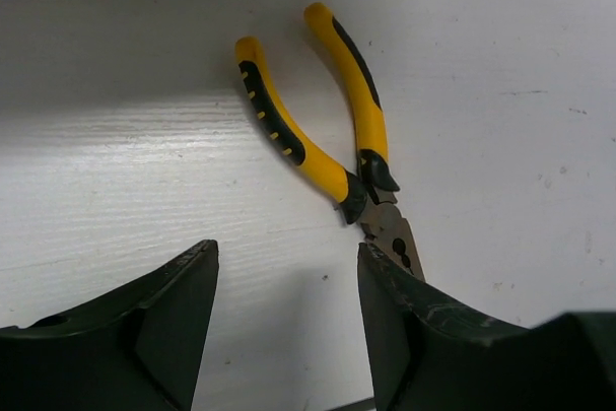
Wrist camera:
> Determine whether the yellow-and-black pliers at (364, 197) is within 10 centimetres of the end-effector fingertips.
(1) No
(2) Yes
2
